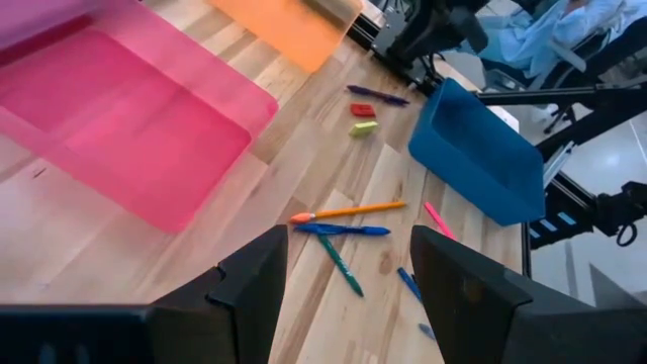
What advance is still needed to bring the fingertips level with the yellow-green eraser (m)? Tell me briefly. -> 0.423 meters along the approach axis.
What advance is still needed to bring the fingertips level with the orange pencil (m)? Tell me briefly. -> 0.264 meters along the approach axis.
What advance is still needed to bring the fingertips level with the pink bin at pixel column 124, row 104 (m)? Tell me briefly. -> 0.278 meters along the approach axis.
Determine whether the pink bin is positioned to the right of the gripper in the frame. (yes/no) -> No
